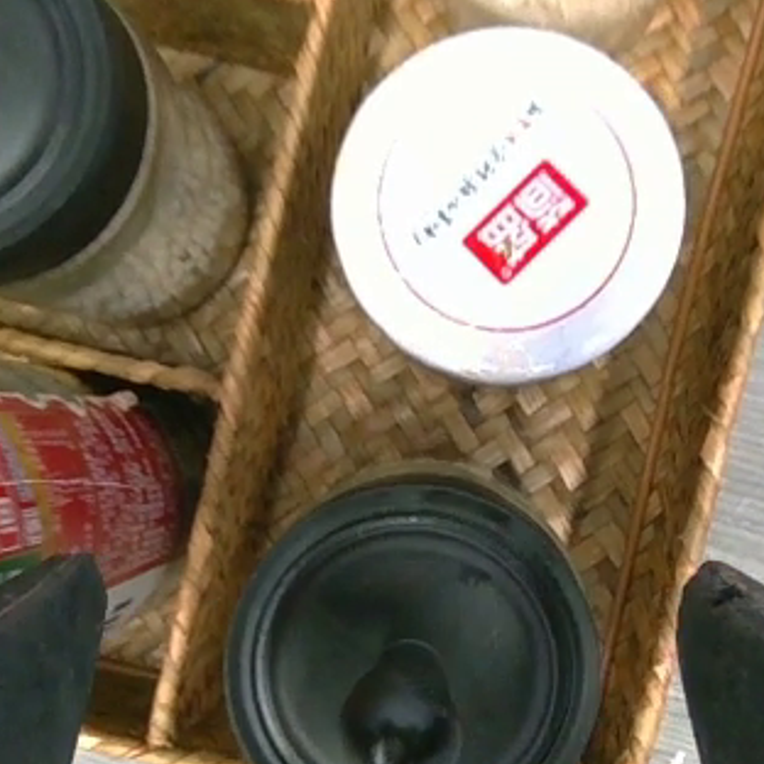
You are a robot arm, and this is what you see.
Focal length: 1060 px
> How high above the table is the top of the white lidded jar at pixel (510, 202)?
9.8 cm.
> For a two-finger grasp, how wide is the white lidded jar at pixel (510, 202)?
6.0 cm.
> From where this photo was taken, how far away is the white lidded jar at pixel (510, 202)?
18.2 cm.
